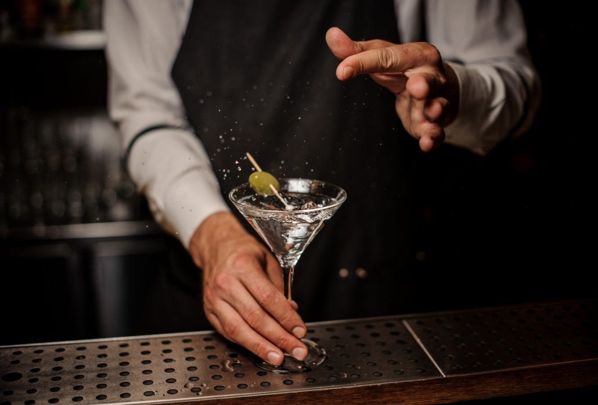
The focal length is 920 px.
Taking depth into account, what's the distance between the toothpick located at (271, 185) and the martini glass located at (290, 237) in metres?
Approximately 0.049 meters
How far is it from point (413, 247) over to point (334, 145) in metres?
Approximately 0.274 meters
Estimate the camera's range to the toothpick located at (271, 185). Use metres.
Approximately 0.815 meters
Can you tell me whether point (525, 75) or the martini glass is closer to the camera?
The martini glass
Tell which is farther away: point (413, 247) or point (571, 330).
Point (413, 247)
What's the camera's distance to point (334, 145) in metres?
Approximately 0.846 meters
